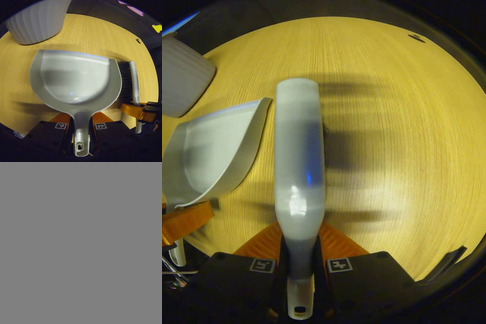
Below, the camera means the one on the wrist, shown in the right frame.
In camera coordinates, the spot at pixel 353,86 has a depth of 15.0 cm.
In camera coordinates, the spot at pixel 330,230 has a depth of 11.2 cm.
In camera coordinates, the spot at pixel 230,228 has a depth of 14.6 cm.
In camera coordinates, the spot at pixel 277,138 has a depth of 9.3 cm.
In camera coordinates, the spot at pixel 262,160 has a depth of 14.9 cm.
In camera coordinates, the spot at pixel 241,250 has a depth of 6.8 cm.
